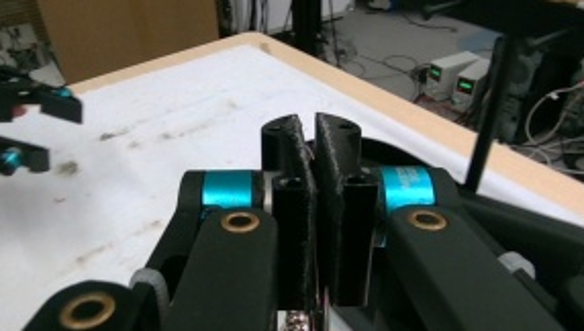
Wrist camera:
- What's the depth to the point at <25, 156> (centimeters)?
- 33cm
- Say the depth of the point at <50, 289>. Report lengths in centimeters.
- 34cm
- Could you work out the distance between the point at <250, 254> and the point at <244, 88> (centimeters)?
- 56cm
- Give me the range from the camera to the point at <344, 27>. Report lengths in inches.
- 104in
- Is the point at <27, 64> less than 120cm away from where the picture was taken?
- No
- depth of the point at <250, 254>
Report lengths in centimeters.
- 7cm
